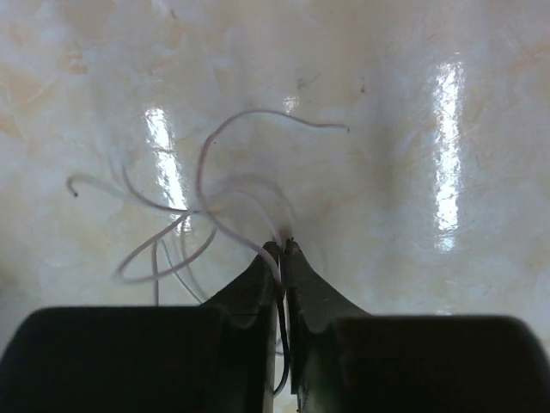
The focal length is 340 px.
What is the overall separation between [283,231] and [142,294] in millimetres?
80

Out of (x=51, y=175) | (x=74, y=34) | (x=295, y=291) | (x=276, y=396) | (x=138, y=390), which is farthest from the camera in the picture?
(x=276, y=396)

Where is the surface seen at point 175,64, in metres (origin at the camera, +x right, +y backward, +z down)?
(-0.041, -0.130, -0.056)

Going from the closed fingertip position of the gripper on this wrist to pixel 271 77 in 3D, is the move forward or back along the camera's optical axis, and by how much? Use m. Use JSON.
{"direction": "back", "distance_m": 0.020}

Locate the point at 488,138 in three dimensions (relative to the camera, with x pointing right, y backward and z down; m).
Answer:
(0.081, -0.129, -0.027)

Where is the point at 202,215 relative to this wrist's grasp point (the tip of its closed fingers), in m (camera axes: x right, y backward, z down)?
(-0.035, -0.001, -0.015)

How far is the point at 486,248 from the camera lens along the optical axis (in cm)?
14.4

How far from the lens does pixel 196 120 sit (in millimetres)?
137

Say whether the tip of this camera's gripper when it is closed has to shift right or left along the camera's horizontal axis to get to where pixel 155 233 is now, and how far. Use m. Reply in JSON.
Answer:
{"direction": "left", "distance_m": 0.058}

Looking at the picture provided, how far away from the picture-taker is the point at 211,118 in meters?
0.14

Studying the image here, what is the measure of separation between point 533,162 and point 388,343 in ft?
0.45

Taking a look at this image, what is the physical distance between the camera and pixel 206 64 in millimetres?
130

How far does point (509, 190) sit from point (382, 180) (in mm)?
51

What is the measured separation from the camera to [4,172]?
15.3 centimetres

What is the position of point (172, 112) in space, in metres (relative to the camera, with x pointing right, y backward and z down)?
(-0.044, -0.137, -0.039)

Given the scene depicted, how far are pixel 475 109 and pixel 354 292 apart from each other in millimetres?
91

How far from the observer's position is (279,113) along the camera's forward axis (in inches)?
5.24

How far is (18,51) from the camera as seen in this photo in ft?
0.44

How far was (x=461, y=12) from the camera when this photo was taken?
0.12 meters

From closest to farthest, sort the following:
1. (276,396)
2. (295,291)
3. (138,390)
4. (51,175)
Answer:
(138,390)
(295,291)
(51,175)
(276,396)

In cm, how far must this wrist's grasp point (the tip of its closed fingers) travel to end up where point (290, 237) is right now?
0.7

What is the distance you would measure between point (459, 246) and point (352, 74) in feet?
0.28

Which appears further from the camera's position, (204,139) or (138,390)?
(204,139)

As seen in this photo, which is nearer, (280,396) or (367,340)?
(367,340)

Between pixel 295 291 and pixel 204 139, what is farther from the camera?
pixel 204 139

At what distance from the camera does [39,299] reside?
17.5cm
